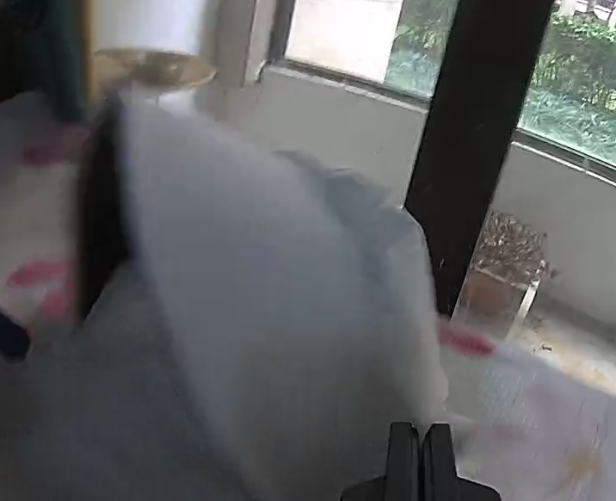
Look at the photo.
Which one is less deep in the scene, the surface at x=590, y=281 or the surface at x=598, y=497? Answer in a sentence.
Of the surface at x=598, y=497 and the surface at x=590, y=281, the one nearer the lens is the surface at x=598, y=497.

I'd like to know the distance between the surface at x=1, y=457 and the surface at x=598, y=497. Answer in a sentence.
The actual distance between the surface at x=1, y=457 and the surface at x=598, y=497 is close to 280 millimeters.

Can you tell how far the surface at x=1, y=457 is from the camera? Answer in a sentence.
The distance between the camera and the surface at x=1, y=457 comes out to 193 millimeters.

